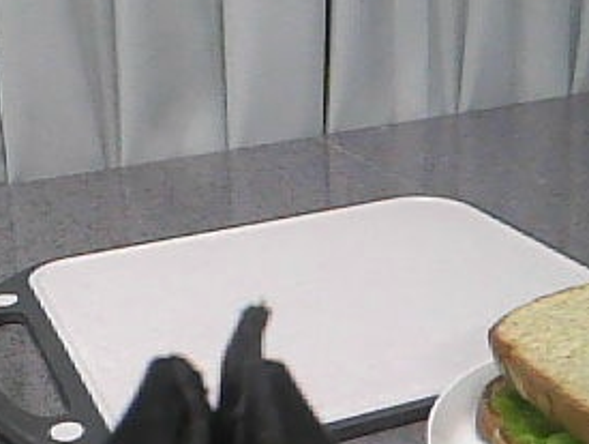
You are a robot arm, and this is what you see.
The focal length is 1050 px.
- What is the distance between the camera and point [136, 406]? Round it. Write numbers in words.
- eleven centimetres
- Which is closer to where the photo was taken from, point [217, 166] or point [61, 361]?
- point [61, 361]
- camera to point [318, 159] distance pls
Round it. Write numbers in words.
- eighty-four centimetres
- Say the depth of point [150, 114]. Round it. Write numbers in words.
- eighty-three centimetres
- point [519, 121] further from lens than point [16, 93]
Return a boolean.
- true
- How far is point [16, 93] away from point [318, 159]? Round it. Write numbers in words.
- twenty-four centimetres
